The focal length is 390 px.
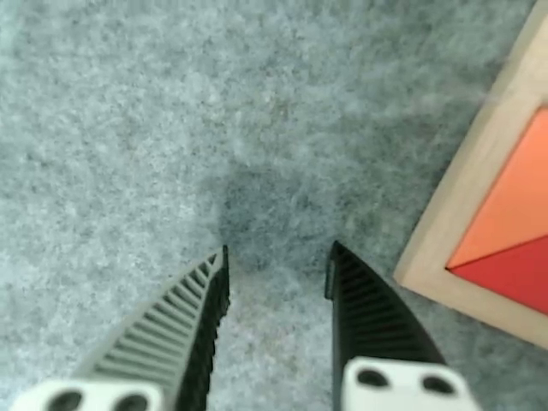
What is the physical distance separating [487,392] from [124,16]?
0.509 feet

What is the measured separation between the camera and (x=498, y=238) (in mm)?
102

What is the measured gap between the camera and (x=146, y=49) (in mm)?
104

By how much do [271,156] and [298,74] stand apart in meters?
0.023

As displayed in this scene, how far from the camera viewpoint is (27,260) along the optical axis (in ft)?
0.398

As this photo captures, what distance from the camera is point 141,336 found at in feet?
0.276

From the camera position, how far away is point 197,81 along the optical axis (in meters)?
0.105

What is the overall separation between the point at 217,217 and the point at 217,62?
4.3 cm

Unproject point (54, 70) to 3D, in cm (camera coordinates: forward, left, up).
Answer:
(10.7, 5.8, 3.6)

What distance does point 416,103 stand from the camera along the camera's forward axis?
10.5cm

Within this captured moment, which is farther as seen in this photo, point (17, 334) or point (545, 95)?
point (17, 334)

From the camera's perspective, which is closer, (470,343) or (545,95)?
(545,95)

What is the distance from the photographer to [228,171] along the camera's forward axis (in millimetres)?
111

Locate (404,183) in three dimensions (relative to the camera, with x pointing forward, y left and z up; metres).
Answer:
(0.110, -0.039, 0.005)

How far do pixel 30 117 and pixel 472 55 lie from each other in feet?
0.400

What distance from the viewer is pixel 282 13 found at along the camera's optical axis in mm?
101

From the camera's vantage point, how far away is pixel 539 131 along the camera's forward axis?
0.096m

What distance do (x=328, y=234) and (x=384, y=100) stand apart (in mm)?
40

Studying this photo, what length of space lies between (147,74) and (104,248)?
53mm

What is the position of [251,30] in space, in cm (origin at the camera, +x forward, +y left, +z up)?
(10.2, 0.4, 4.5)
